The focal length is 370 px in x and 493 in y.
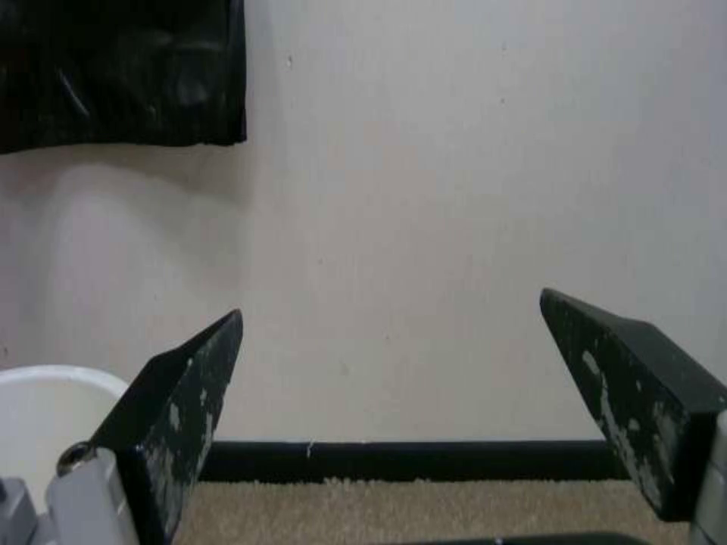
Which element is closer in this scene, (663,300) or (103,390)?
(103,390)

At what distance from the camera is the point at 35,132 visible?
0.378 m

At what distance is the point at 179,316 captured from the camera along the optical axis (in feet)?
1.635

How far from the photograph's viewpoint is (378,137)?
42.5 centimetres

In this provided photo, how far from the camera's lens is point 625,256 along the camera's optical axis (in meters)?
0.480

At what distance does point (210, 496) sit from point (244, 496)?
52 millimetres

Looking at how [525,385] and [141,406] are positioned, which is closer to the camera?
[141,406]

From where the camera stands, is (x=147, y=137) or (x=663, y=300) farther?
(x=663, y=300)

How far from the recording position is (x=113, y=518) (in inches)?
2.59

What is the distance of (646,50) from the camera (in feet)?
1.312

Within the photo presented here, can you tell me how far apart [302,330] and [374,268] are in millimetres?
121

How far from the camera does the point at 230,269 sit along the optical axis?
1.569 feet

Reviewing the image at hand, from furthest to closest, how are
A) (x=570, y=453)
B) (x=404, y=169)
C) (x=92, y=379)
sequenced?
1. (x=570, y=453)
2. (x=404, y=169)
3. (x=92, y=379)

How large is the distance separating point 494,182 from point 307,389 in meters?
0.334

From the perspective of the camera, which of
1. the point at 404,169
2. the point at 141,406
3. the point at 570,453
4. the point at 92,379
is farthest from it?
the point at 570,453

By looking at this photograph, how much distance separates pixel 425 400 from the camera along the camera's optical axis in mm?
551

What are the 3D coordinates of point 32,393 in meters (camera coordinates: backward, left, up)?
(-0.308, 0.280, -0.074)

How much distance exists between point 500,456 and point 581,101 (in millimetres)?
399

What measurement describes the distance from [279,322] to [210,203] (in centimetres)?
14.6

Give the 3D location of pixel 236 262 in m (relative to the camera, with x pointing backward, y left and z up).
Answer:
(-0.474, 0.164, 0.014)

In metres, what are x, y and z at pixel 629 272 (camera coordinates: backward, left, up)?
(-0.487, -0.355, 0.004)

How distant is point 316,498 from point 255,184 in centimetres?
35.6

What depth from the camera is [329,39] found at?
39.0 cm
